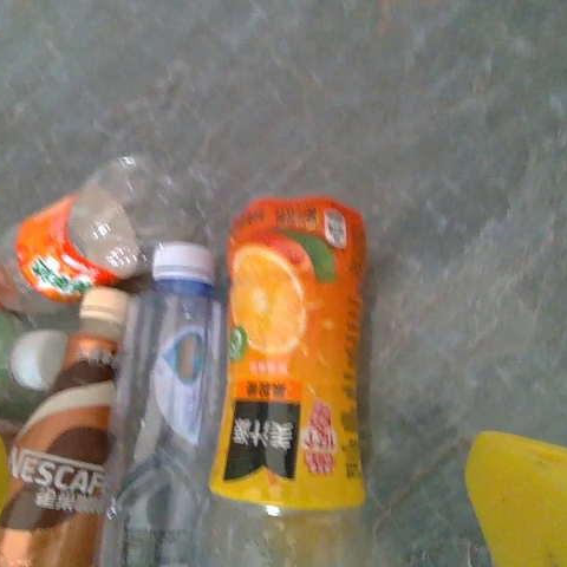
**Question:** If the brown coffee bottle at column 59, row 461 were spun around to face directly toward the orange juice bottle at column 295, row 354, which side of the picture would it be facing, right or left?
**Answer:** right

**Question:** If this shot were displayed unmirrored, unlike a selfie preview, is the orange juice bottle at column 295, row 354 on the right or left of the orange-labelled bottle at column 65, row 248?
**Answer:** right

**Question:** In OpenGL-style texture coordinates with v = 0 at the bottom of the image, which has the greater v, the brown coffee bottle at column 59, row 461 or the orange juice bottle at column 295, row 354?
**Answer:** the orange juice bottle

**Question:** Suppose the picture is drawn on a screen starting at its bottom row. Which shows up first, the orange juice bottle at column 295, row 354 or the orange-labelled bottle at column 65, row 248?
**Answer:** the orange juice bottle

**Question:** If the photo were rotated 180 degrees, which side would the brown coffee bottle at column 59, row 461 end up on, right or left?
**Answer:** right

